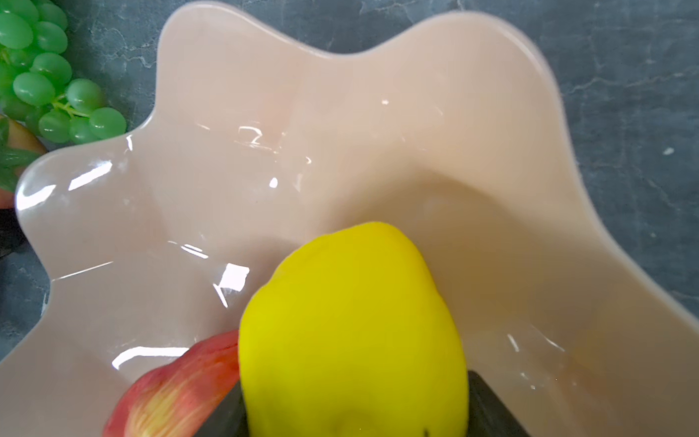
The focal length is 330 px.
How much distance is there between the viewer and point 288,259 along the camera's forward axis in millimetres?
91

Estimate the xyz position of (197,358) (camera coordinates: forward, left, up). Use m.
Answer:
(0.113, 0.049, -0.042)

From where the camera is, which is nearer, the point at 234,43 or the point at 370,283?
the point at 370,283

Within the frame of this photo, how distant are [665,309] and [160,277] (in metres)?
0.184

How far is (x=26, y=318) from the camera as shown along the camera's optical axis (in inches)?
9.69

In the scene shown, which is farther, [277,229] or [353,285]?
[277,229]

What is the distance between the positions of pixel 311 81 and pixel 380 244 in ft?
0.194

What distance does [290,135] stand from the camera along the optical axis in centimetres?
13.1

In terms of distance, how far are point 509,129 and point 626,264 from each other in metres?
0.038

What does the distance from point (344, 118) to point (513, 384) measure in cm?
10.0

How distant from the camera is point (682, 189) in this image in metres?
0.112

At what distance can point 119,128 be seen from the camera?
0.681 ft

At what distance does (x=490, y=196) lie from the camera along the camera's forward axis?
94mm

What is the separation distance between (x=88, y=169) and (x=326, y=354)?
129 millimetres

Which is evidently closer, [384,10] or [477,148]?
[477,148]

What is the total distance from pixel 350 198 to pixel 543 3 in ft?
0.354

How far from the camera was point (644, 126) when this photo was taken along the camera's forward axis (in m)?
0.116

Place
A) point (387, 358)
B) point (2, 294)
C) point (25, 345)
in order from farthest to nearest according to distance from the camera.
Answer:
point (2, 294), point (25, 345), point (387, 358)

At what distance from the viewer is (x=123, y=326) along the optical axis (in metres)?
0.164

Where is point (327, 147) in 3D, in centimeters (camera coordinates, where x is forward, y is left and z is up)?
(12.7, 0.8, 2.6)

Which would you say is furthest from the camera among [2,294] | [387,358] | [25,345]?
[2,294]

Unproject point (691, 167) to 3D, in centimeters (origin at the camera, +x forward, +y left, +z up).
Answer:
(11.1, -11.9, 1.7)

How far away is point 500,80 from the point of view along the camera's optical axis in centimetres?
7.4
